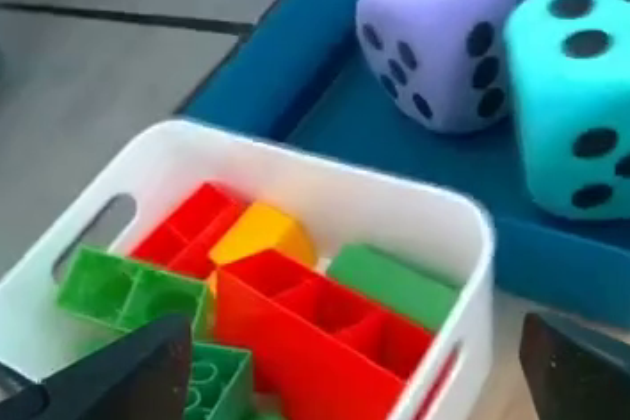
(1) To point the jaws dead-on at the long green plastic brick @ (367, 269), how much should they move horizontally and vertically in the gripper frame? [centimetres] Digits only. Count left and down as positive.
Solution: -1.1, 3.5
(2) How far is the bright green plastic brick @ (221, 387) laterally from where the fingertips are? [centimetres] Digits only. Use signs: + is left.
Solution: 4.5
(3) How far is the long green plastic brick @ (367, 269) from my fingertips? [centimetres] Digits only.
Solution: 12.2
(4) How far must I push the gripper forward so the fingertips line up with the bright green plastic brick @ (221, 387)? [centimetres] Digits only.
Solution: 9.0
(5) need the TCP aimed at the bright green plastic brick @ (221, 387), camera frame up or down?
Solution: down
